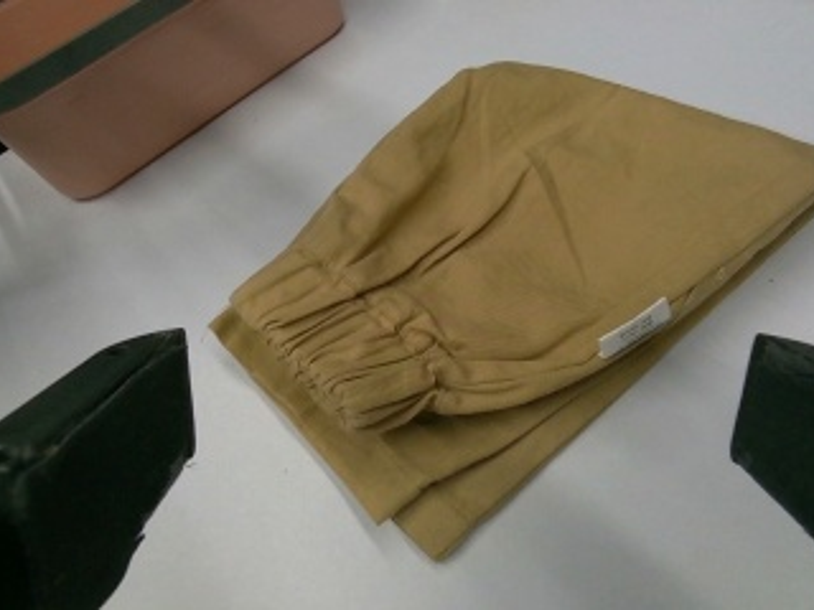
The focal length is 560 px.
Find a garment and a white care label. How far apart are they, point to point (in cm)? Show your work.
Garment: at (520, 247), depth ≈ 23.2 cm
White care label: at (647, 324), depth ≈ 17.7 cm
Offset across the image ≈ 4.2 cm
Depth offset = 23.2 - 17.7 = 5.5 cm
Total distance = √(offset across the image² + depth offset²) = √(4.2² + 5.5²) = 6.9 cm
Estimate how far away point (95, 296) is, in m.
0.31
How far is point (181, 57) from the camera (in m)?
0.35
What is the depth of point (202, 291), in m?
0.29
